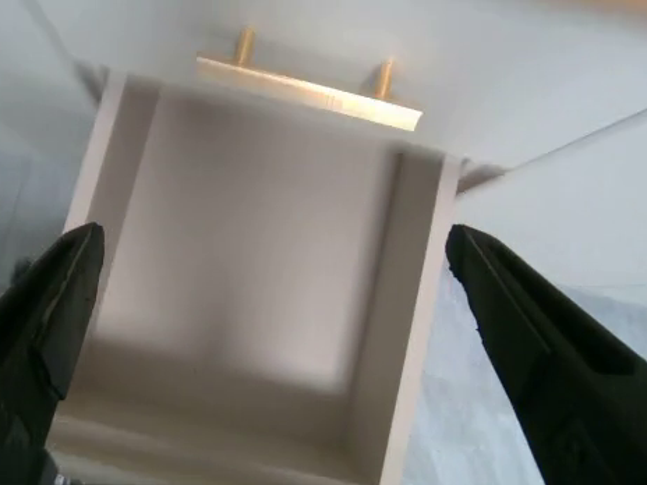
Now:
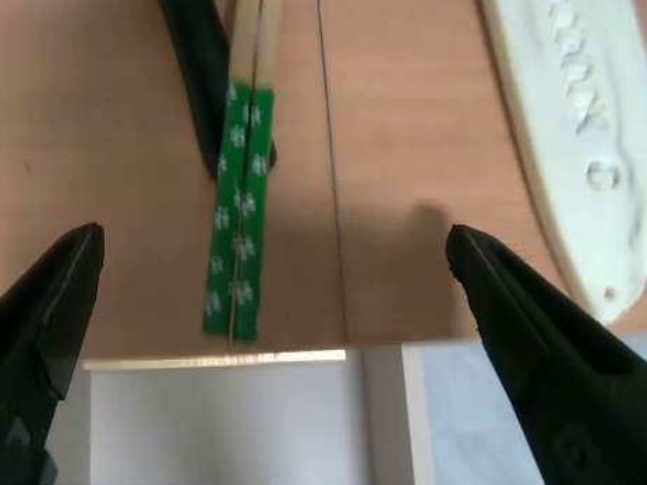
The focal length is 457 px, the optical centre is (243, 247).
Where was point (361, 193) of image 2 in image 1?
out of view
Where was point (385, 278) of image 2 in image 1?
out of view
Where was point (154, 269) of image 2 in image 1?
out of view
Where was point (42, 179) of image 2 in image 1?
out of view
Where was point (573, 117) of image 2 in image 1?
out of view
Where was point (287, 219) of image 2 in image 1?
out of view
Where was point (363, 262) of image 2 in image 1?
out of view
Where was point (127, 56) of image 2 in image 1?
out of view
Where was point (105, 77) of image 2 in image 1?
out of view
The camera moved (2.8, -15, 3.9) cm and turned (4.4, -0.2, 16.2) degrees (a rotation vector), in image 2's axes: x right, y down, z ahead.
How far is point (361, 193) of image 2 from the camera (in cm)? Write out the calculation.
In image 1: out of view, so can't triangulate
Depth by eye ≈ 16.1 cm
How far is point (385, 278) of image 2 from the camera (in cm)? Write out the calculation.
In image 1: out of view, so can't triangulate
Depth by eye ≈ 15.6 cm
